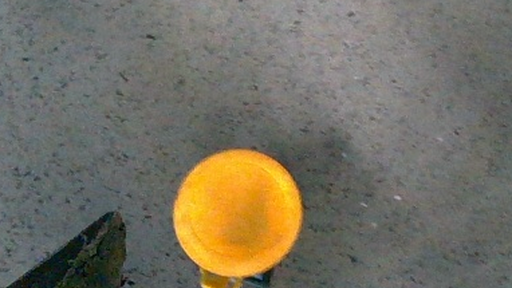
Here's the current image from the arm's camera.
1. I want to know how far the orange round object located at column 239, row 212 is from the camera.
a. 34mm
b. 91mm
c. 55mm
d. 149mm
d
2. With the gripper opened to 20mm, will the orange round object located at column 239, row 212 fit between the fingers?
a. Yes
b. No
b
